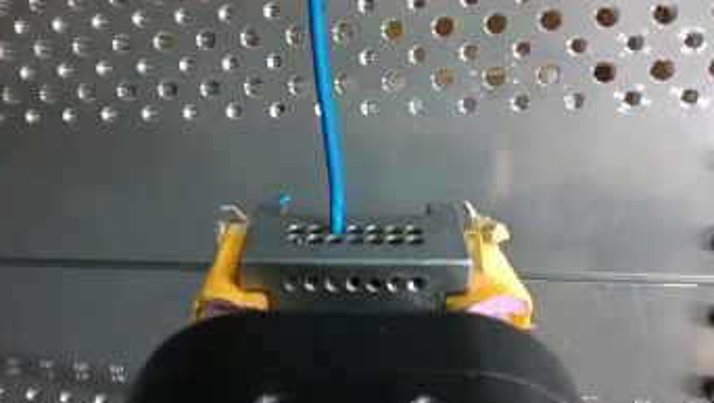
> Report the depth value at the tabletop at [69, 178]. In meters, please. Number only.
0.297
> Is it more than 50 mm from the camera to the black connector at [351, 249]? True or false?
True.
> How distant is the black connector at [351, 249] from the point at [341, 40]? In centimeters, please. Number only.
18.3
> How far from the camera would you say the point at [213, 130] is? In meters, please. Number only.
0.280
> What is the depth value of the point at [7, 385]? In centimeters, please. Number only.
32.4
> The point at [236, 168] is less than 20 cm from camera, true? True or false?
False.
